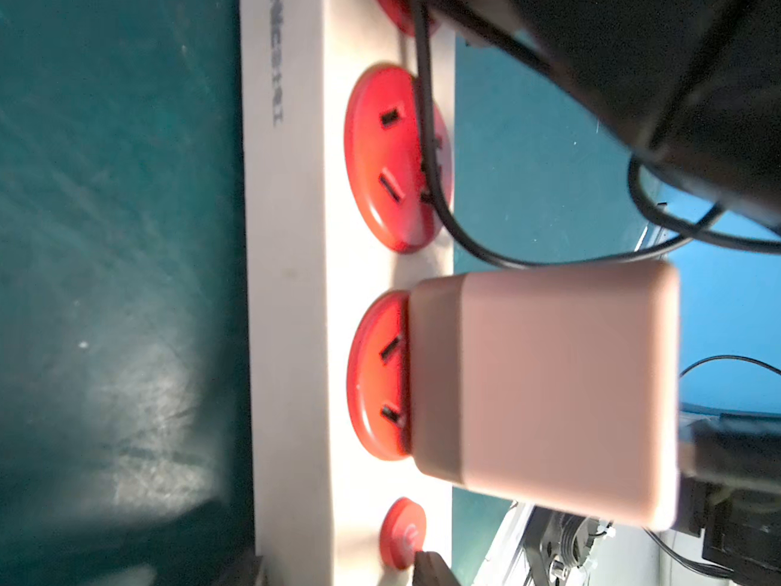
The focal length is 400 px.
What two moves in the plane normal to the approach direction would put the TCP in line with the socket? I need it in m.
Right by 0.008 m, up by 0.041 m.
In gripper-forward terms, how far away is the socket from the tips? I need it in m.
About 0.009 m.
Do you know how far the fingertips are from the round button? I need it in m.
About 0.015 m.
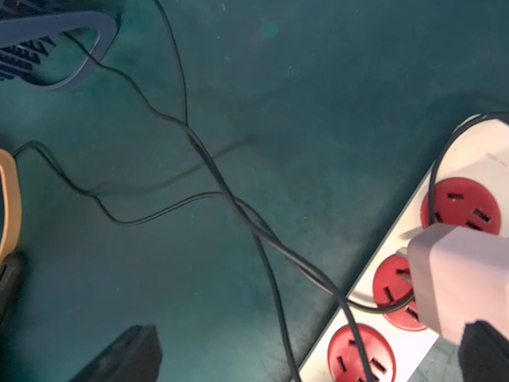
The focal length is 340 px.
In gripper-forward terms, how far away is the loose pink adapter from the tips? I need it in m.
About 0.037 m.
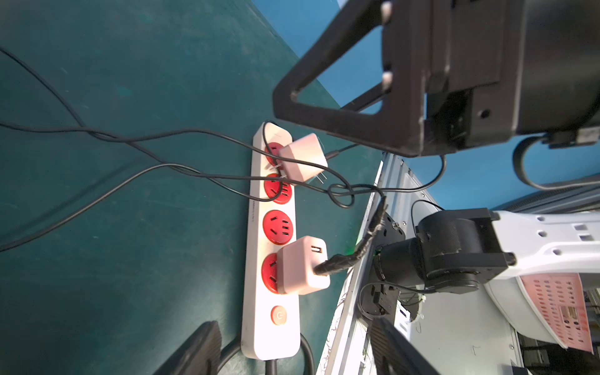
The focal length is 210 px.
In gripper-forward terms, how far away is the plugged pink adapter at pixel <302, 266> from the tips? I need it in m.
About 0.066 m.
